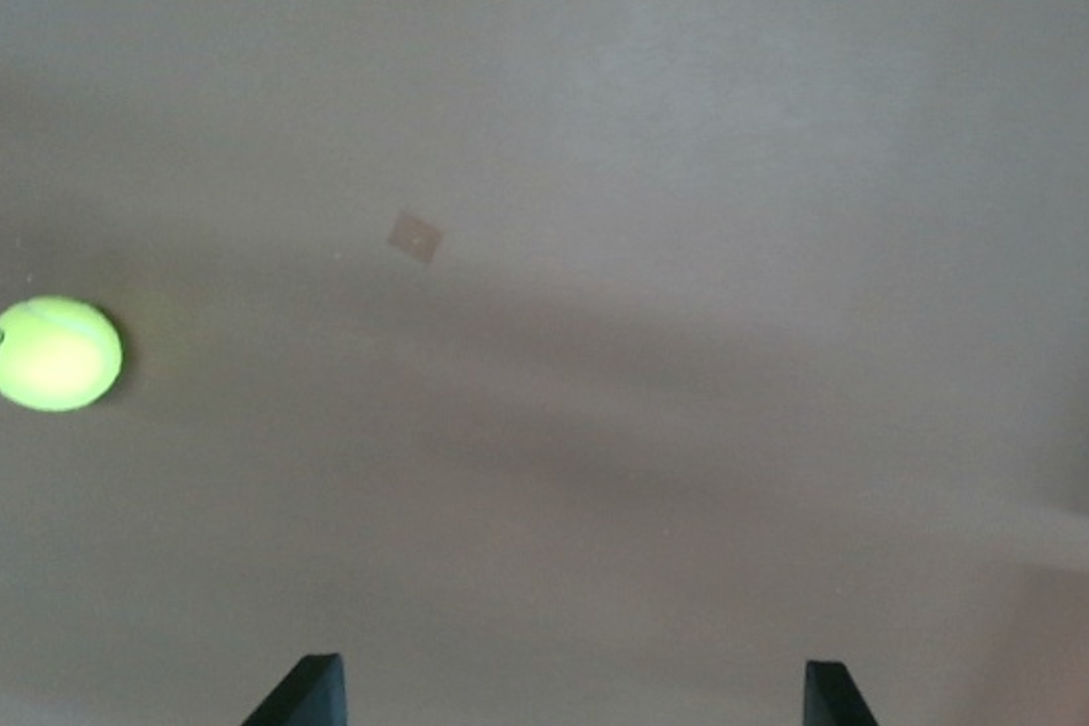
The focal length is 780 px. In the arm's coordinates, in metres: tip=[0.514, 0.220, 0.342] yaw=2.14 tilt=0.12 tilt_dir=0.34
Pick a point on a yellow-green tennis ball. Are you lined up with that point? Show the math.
Yellow-green tennis ball: pixel (53, 351)
Spot straight below the gripper: (626, 360)
Gap right in the image ≈ -0.329 m
Gap up in the image ≈ 0.020 m
Image right, in the arm's axes = (cos(yaw), sin(yaw)) = (cos(2.14), sin(2.14)) = (-0.539, 0.842)
Image up, in the arm's axes = (-sin(yaw), cos(yaw)) = (-0.842, -0.539)
Move = gap right × image right + gap up × image up = -0.329 × (-0.539, 0.842) + 0.020 × (-0.842, -0.539) = (0.160, -0.288) m
Target = tip + move = (0.514, 0.220) + (0.160, -0.288) = (0.674, -0.068) m
Distance to move = √(0.160² + (-0.288)²) = 0.329 m
Lined up (within 0.02 m)? 0.329 ≥ 0.02, so no
